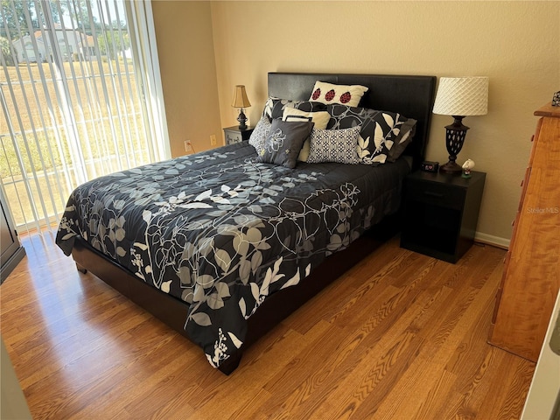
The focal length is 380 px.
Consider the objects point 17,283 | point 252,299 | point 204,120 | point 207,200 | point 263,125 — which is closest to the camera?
point 252,299

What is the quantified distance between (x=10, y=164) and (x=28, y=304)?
135 cm

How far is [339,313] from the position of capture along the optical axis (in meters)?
2.20

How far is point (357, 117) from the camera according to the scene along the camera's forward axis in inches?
111

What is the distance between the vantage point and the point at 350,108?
2.90 m

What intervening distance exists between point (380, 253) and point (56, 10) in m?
3.24

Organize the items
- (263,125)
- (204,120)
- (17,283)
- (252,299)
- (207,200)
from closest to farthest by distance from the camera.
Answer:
(252,299) → (207,200) → (17,283) → (263,125) → (204,120)

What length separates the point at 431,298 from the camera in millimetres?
2301

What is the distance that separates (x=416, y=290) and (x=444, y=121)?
1330 mm

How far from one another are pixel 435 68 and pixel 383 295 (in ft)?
5.63

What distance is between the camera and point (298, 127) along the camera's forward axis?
276 cm

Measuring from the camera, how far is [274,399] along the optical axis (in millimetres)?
1674

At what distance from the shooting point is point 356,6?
303 cm

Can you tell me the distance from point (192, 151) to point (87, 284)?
86.3 inches

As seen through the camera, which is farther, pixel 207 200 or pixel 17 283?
pixel 17 283

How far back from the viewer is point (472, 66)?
8.61ft

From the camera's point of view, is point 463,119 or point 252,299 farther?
point 463,119

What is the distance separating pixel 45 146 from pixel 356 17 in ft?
9.34

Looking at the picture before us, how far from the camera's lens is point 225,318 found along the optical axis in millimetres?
1659

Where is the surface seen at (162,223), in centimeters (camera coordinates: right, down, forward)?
(-61, 7, 195)

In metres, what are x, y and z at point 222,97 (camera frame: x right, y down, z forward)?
(-0.69, -1.34, 4.49)

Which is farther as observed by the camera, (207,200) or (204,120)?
(204,120)

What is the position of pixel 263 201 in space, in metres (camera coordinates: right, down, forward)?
(-0.09, -0.05, 2.10)
